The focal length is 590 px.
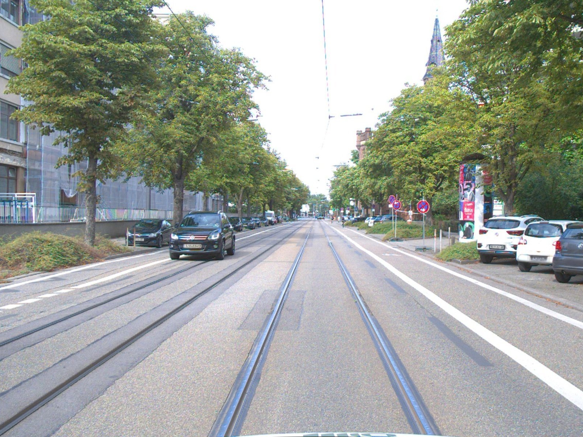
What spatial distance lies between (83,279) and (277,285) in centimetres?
523

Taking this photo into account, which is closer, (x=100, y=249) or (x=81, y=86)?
(x=100, y=249)

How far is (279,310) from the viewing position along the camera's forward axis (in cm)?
947

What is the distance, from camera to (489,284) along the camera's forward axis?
13.9m

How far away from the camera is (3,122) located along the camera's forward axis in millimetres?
44210

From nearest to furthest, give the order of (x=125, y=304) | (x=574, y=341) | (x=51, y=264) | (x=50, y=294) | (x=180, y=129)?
(x=574, y=341)
(x=125, y=304)
(x=50, y=294)
(x=51, y=264)
(x=180, y=129)

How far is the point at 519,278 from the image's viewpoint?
15183 millimetres

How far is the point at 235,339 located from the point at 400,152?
115ft

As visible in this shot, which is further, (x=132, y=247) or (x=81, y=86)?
(x=132, y=247)

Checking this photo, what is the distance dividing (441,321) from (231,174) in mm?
47390

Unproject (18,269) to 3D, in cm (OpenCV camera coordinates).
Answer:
(-745, 133, 1645)

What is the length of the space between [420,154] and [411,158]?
1509 mm

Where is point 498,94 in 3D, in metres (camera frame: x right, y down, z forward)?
(8.61, -4.91, 24.10)

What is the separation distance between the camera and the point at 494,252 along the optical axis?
1955cm

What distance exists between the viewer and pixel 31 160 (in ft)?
150

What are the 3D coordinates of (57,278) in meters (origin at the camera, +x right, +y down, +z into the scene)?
(-6.06, 1.47, 15.53)

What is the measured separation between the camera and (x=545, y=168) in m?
26.9

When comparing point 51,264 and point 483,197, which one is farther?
point 483,197

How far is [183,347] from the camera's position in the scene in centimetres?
690

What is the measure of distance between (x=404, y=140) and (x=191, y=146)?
48.5 feet

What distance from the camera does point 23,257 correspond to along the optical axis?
682 inches

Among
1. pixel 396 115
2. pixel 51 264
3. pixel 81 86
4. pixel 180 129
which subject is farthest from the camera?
pixel 396 115

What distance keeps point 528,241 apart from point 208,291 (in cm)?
984
